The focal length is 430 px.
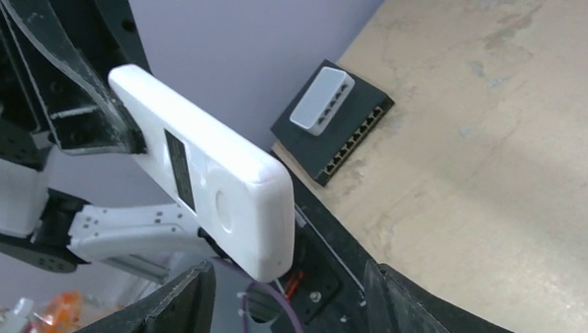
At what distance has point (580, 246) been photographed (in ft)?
1.157

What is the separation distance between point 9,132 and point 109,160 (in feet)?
1.208

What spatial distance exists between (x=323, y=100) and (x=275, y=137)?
18.1 centimetres

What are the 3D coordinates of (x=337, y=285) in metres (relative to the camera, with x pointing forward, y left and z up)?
(0.510, -0.052, -0.143)

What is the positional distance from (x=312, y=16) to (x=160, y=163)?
61.3cm

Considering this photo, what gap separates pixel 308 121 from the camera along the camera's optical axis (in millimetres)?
660

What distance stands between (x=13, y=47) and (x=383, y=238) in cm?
40.3

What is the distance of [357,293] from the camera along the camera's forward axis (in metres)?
0.493

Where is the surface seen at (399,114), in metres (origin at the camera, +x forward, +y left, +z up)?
(0.593, -0.145, 0.071)

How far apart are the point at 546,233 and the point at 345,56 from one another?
48.2 centimetres

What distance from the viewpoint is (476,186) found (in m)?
0.452

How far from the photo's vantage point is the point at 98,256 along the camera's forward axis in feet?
1.814

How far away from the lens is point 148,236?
52.0cm

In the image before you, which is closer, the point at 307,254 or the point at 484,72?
the point at 484,72

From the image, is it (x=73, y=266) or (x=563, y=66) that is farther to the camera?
(x=73, y=266)

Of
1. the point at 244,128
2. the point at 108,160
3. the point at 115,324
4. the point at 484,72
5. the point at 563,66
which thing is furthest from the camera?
the point at 244,128

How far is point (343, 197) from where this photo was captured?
593mm

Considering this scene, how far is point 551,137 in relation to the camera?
419 mm

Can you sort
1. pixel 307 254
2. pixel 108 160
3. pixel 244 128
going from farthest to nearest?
pixel 244 128 > pixel 108 160 > pixel 307 254

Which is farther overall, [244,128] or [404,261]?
[244,128]

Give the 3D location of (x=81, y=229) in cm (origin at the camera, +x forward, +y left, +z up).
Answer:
(54.1, 27.1, -8.1)

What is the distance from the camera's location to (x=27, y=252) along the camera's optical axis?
1.734ft

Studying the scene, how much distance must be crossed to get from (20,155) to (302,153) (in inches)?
15.19
